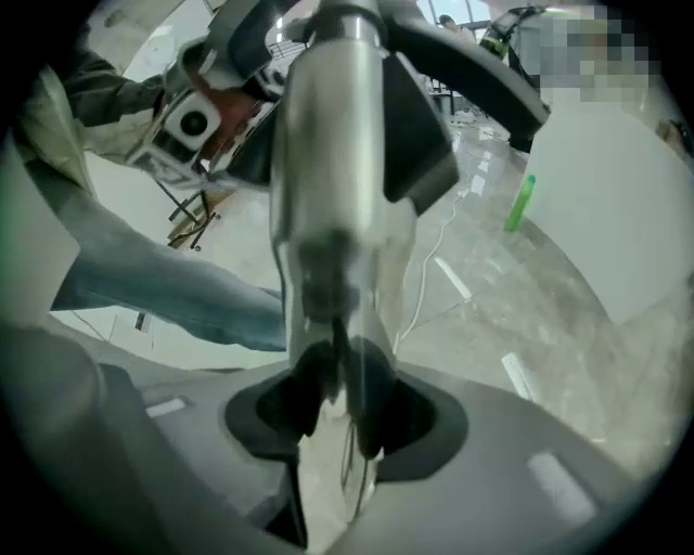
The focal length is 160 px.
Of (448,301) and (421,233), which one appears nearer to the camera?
(448,301)

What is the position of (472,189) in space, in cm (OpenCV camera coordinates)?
(62.2, -43.9, 65.0)

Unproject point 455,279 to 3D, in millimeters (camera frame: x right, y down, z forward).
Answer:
(339, 9, 463)

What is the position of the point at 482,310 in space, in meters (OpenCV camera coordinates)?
(0.386, 0.100, 0.391)

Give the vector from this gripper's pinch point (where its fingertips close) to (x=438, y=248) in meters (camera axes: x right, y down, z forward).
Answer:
(0.328, -0.151, 0.429)

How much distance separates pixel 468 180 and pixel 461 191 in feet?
0.45

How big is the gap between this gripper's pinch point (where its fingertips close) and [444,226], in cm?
66.0

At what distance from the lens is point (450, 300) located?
0.44 metres

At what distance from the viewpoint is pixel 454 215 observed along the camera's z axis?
594 millimetres

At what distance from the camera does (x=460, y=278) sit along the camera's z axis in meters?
0.46

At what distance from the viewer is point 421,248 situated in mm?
556

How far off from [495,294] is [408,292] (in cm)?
27.5

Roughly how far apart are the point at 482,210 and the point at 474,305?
0.45m

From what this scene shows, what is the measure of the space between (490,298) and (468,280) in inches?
3.45

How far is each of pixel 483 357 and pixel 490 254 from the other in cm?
34.8

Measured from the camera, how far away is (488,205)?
1.872ft

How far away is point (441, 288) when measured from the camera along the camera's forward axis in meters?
0.46

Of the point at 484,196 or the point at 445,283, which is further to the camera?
the point at 484,196

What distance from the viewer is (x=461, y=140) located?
1.01 m

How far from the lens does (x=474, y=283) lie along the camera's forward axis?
436mm

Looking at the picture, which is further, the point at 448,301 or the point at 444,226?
the point at 444,226

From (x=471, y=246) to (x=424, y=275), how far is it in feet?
0.72

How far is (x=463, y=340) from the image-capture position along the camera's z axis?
0.37 metres
